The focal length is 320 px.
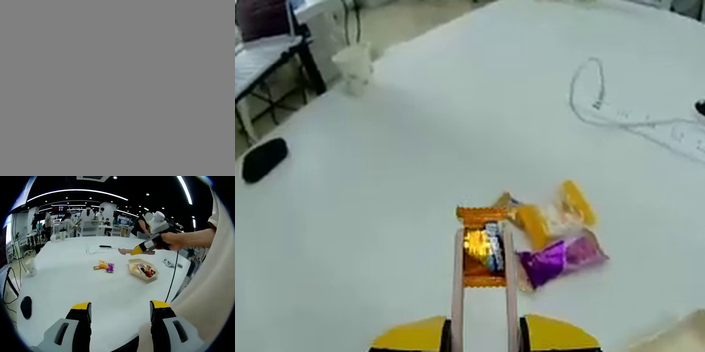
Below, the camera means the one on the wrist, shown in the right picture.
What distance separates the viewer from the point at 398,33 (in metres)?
2.824

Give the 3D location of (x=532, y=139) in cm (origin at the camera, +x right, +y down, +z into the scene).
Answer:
(8.1, -4.7, 40.3)

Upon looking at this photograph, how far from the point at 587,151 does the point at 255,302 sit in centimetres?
45.3

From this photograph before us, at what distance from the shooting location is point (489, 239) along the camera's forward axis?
0.483 feet

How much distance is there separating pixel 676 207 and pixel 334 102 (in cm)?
59.7

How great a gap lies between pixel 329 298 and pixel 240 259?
18.0 cm

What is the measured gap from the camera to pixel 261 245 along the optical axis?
35.5 centimetres

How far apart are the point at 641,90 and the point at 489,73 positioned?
26.3 centimetres

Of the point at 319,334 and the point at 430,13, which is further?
the point at 430,13

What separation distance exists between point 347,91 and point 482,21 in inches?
15.02

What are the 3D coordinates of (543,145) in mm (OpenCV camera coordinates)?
(92, -39, 391)

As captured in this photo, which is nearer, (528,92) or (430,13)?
(528,92)

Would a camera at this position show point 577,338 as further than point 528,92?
No

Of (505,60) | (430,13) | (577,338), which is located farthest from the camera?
(430,13)

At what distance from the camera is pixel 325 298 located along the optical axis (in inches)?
11.50

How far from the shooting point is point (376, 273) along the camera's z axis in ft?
1.005

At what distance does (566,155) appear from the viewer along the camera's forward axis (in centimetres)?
37.3

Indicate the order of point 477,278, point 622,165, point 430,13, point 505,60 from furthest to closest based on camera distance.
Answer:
point 430,13
point 505,60
point 622,165
point 477,278

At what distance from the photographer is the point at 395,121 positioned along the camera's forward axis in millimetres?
483

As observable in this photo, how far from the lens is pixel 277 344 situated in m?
0.259

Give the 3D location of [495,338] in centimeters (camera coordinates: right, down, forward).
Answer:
(2.0, 14.0, 24.4)

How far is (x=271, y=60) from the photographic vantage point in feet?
1.839

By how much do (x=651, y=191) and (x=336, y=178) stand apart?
404 mm
